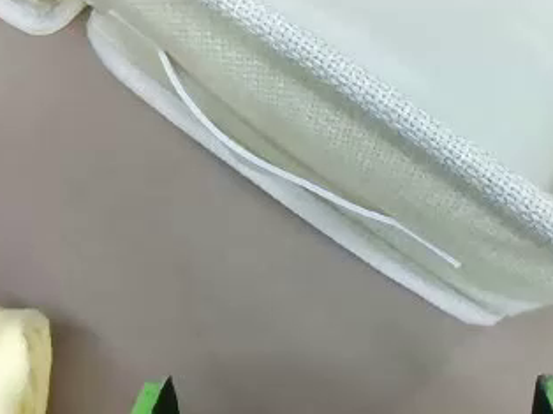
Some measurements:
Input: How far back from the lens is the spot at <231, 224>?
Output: The camera is 254mm from the spot at <231, 224>.
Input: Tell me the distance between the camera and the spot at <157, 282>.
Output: About 249mm.
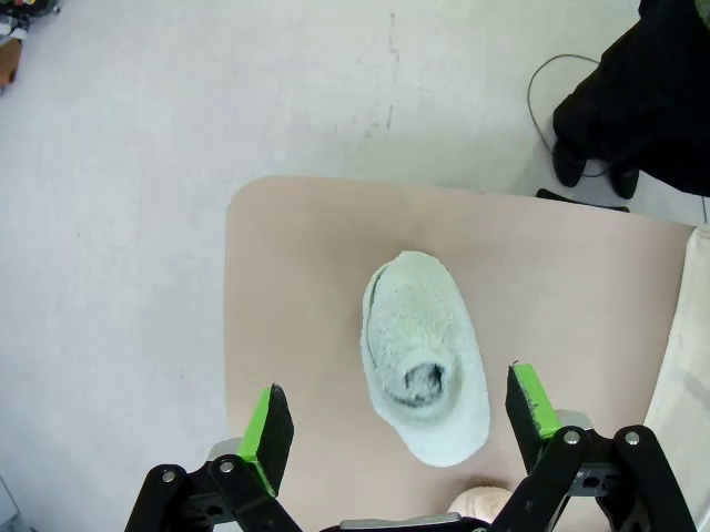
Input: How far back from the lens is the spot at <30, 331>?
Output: The camera is 1601mm from the spot at <30, 331>.
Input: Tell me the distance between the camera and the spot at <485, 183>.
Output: About 1105mm.
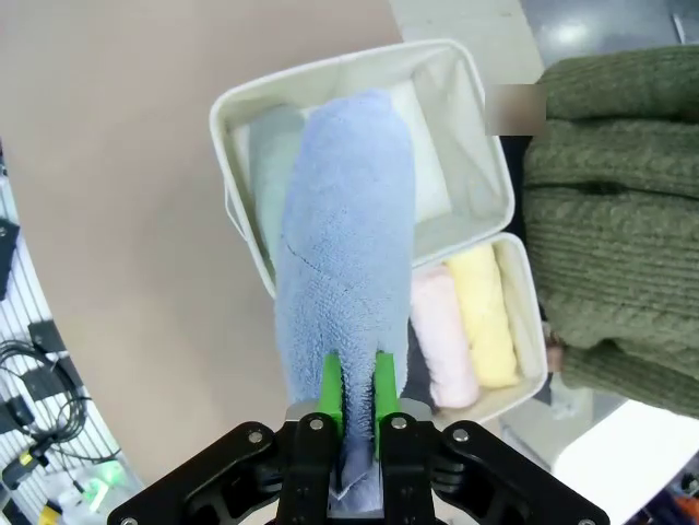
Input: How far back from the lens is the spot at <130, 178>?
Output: The camera is 443mm from the spot at <130, 178>.
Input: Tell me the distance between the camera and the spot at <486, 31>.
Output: About 1384mm.
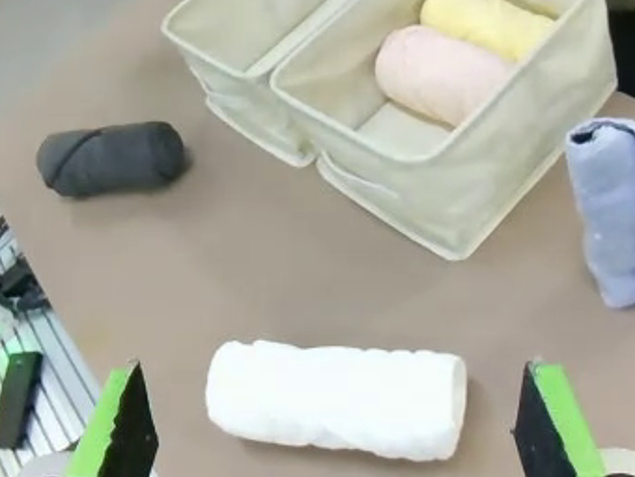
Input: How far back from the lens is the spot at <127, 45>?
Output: The camera is 1050mm from the spot at <127, 45>.
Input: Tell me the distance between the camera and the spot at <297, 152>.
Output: About 746mm.
